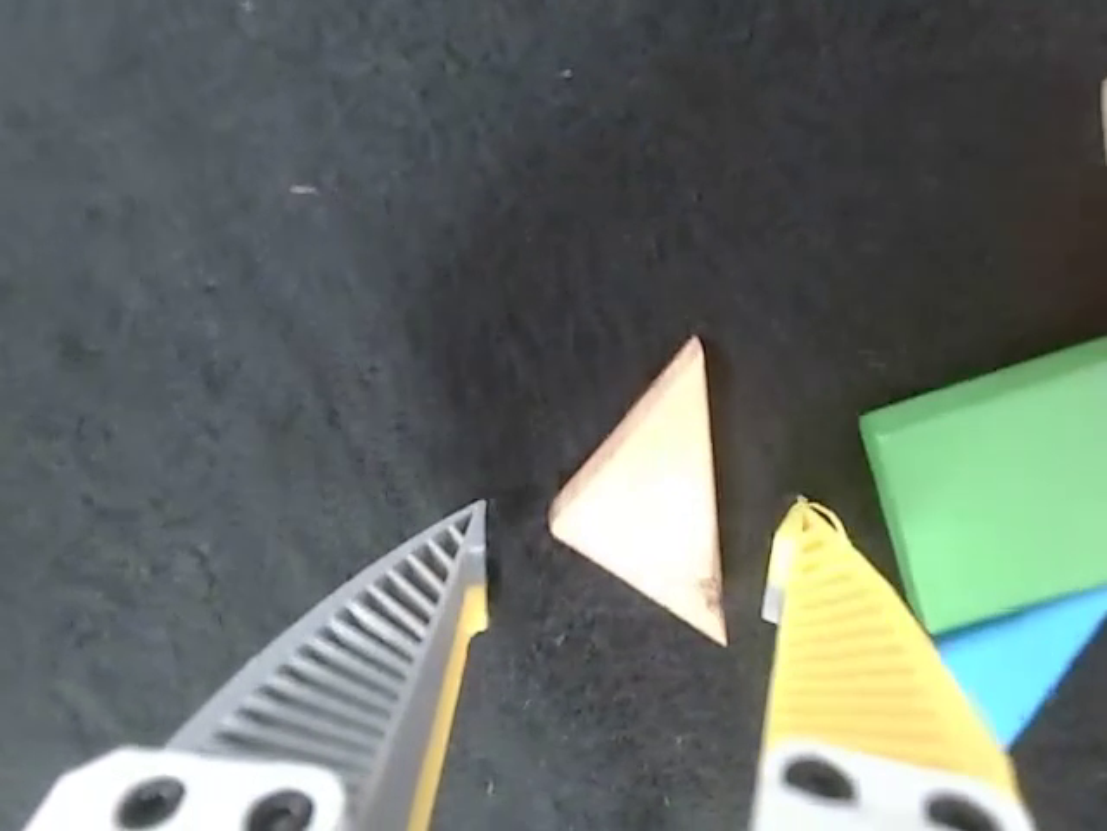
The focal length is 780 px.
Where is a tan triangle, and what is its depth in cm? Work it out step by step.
Position in the image: (654, 496)
Edges: (552, 503), (716, 491)
Apparent size = √((716 − 552)² + (503 − 491)²) = 164 px
Physical size ≈ 2.4 cm
Distance = focal length × physical size ÷ apparent size = 780 × 2.4 ÷ 164 = 11.4 cm
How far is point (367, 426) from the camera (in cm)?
11.5
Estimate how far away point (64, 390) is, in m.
0.12
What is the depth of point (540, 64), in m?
0.10
